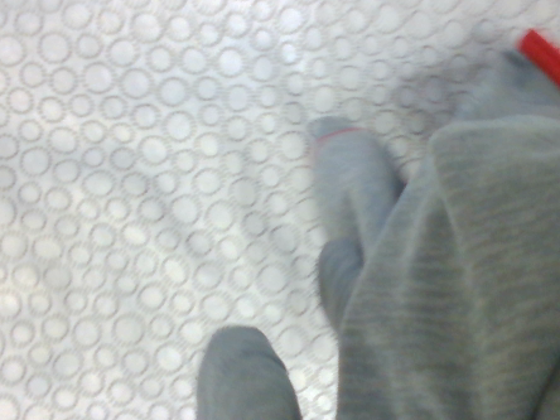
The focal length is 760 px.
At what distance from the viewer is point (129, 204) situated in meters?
0.391

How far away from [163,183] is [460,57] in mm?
163

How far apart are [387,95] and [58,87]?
16.4 cm

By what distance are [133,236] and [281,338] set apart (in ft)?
0.300

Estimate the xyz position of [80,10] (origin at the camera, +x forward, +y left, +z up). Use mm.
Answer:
(381, 97, 98)

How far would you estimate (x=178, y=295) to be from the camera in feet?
1.294

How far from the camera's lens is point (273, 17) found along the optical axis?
1.241 feet

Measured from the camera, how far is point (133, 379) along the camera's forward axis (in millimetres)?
399

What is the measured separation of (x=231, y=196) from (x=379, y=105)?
88mm

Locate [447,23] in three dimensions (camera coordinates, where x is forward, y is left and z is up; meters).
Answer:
(0.381, -0.084, 0.094)

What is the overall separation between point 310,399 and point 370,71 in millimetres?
169

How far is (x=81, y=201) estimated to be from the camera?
392 mm

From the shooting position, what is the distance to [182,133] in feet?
1.270

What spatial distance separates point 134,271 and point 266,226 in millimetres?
71

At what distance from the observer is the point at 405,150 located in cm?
38.7

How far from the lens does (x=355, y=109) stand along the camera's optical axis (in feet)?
1.265

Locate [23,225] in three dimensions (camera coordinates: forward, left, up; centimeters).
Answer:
(39.5, 12.8, -0.7)

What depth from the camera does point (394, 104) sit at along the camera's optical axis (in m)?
0.385
